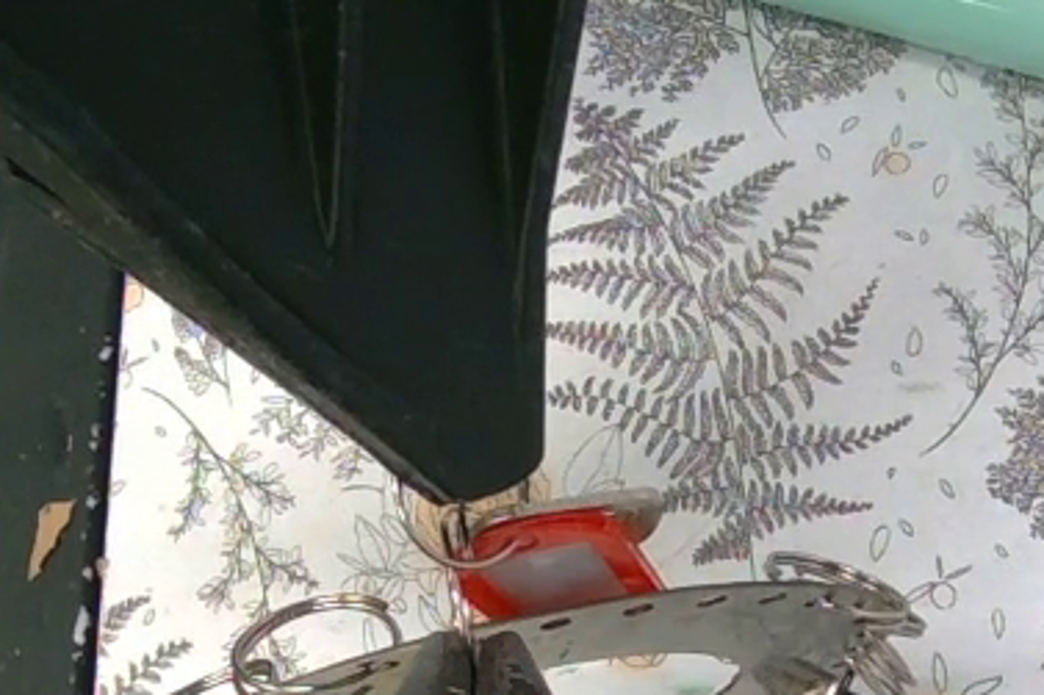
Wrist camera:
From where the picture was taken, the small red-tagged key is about 15 cm away.
